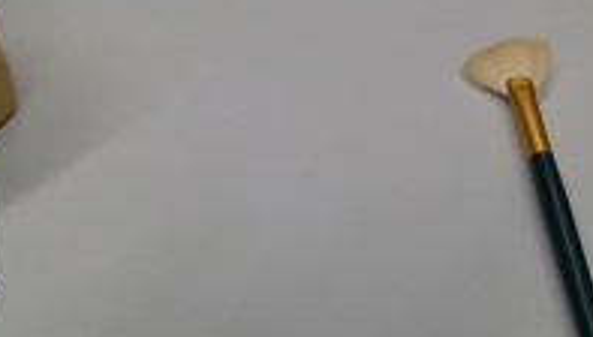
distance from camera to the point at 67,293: 18.0 centimetres
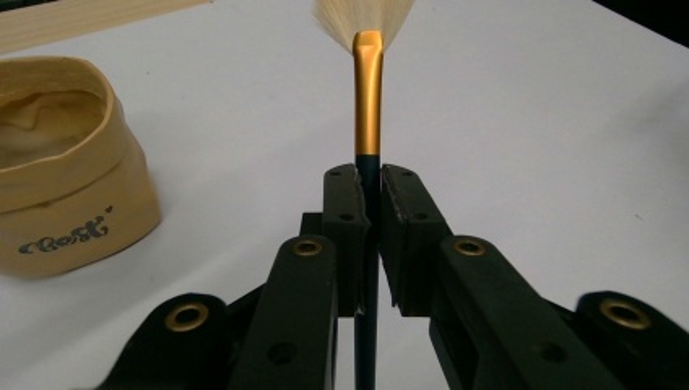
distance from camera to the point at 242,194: 21.1 centimetres
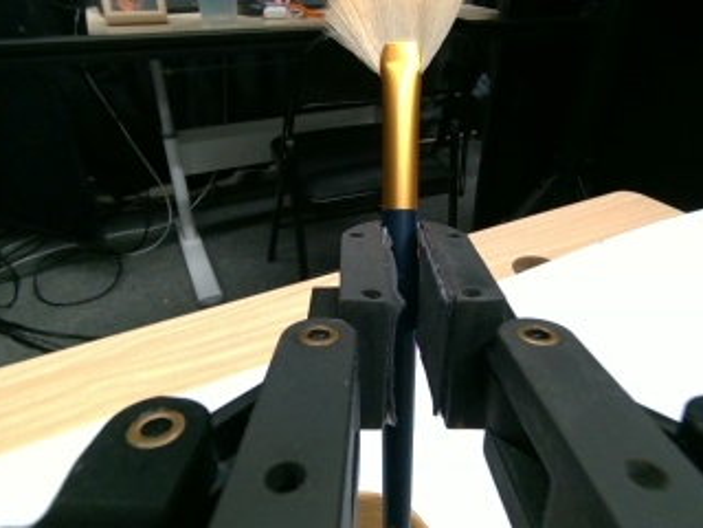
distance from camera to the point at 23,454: 25.3 centimetres
